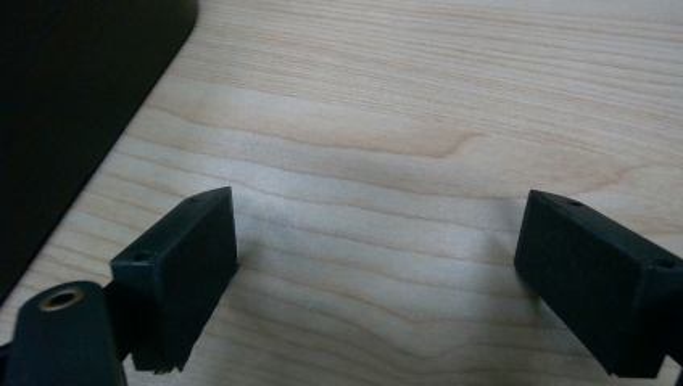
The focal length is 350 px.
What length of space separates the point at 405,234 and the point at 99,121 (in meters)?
0.102

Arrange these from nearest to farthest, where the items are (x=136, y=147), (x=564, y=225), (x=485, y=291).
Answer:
1. (x=564, y=225)
2. (x=485, y=291)
3. (x=136, y=147)

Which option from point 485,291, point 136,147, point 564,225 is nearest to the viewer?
point 564,225

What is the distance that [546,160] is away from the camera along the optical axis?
0.115m

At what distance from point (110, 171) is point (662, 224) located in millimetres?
174

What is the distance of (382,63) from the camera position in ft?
0.448

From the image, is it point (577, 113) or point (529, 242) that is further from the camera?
point (577, 113)

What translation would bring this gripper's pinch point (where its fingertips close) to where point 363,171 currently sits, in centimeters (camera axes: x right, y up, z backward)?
(-0.2, 1.3, -0.2)

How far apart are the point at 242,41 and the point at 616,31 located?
0.507 feet

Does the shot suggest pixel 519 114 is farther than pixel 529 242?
Yes

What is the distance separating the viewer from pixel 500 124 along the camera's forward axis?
0.401 ft

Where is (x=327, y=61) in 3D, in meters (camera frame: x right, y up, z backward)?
(-0.005, 0.051, -0.137)

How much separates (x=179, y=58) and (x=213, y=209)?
0.092m

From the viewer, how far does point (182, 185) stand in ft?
0.367

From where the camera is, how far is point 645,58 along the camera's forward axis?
13.7cm

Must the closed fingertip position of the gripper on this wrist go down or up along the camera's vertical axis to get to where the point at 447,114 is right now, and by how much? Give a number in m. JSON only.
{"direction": "up", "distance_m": 0.034}

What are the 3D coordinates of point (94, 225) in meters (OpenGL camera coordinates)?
(-0.075, -0.010, -0.106)

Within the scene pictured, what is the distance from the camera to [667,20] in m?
0.147

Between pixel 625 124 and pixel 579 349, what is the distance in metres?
0.082

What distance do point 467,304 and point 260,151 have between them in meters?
0.079

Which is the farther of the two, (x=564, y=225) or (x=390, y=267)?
(x=390, y=267)

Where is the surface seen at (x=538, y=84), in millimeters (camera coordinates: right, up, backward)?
(74, 41, -131)

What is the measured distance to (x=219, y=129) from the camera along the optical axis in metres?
0.122

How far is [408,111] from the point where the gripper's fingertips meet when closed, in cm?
4.1

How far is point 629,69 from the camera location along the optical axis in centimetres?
13.4

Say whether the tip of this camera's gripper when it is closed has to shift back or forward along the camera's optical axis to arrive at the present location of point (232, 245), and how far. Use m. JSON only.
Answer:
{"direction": "back", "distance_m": 0.024}

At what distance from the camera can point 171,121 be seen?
0.407ft
